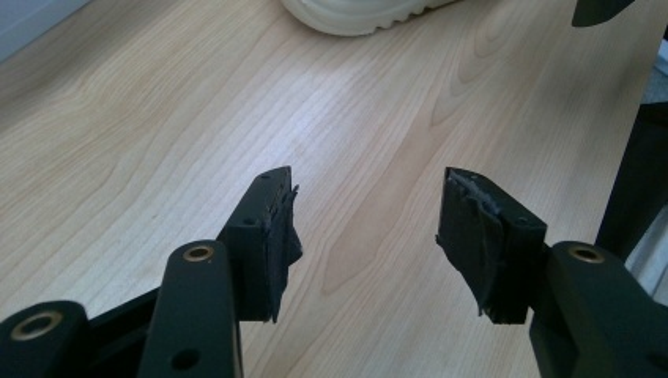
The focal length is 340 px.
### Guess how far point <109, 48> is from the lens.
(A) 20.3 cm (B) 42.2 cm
(A) 20.3 cm

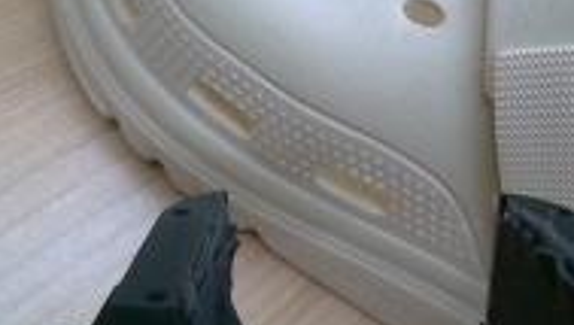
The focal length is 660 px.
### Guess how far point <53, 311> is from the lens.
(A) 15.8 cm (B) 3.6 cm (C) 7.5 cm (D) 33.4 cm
(A) 15.8 cm

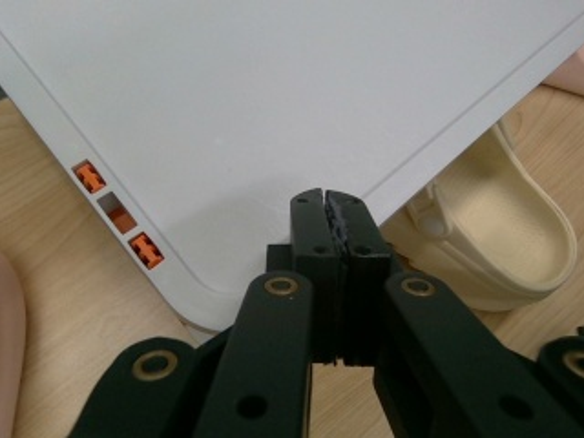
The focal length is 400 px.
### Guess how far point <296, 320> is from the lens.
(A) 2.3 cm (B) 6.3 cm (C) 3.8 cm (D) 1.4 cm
(B) 6.3 cm

